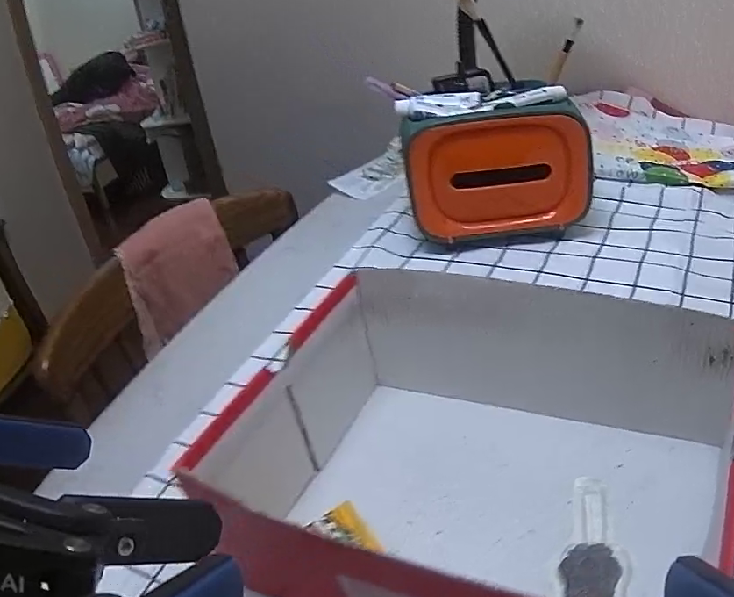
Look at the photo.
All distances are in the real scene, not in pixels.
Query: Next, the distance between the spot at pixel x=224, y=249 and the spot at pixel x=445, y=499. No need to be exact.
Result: about 56 cm
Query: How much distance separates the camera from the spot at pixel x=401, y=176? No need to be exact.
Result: about 91 cm
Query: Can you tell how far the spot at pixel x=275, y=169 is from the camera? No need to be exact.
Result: about 134 cm
